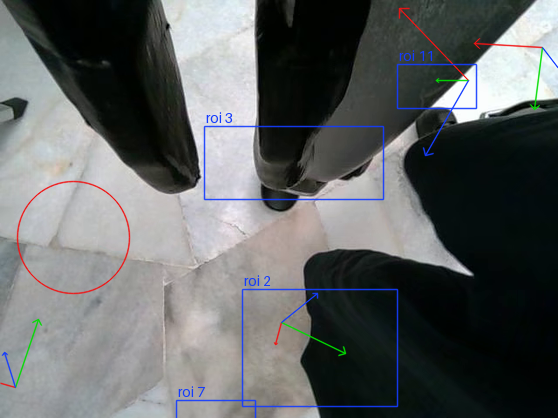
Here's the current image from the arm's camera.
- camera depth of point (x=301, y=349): 0.62 metres
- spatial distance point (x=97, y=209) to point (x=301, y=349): 0.44 metres
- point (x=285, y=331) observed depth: 0.62 metres
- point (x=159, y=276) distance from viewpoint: 0.62 metres
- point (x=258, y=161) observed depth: 0.09 metres
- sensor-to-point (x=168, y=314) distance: 0.61 metres
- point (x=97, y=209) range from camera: 0.62 metres
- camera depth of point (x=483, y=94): 0.66 metres
